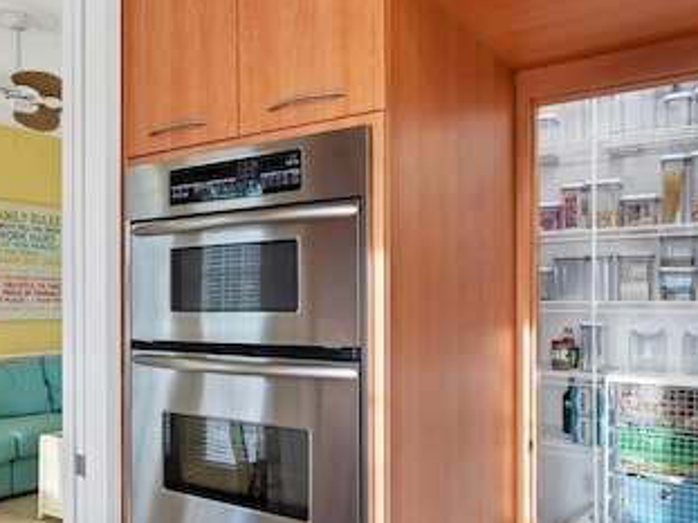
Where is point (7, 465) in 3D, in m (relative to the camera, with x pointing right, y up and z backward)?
(-2.23, -1.33, -4.39)

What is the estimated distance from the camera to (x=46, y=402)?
5.13 metres

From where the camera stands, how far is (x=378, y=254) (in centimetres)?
140

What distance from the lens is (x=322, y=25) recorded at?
1488 millimetres

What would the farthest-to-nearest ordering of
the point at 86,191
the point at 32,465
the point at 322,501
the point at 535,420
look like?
the point at 32,465 → the point at 535,420 → the point at 86,191 → the point at 322,501

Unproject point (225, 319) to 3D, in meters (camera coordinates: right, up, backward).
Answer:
(-0.28, -0.13, -1.58)

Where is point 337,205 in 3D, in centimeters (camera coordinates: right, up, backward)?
(-3, 11, -143)

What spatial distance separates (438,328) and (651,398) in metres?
1.75

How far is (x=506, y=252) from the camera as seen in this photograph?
2.11 meters

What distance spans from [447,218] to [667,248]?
75.7 inches

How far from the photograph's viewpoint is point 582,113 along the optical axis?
3308 mm

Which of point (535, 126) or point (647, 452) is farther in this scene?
point (647, 452)

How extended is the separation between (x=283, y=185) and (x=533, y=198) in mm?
953

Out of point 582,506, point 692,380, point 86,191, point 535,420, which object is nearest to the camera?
point 86,191

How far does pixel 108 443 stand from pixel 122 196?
2.07ft

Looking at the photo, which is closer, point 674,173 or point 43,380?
point 674,173

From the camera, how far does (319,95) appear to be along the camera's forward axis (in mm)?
1466

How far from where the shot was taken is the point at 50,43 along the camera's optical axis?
3899mm

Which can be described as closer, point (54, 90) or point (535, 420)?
point (535, 420)

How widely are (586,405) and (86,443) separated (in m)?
2.33

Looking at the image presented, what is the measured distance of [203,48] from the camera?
5.46 feet

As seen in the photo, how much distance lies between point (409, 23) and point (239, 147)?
1.47ft

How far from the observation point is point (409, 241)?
150cm
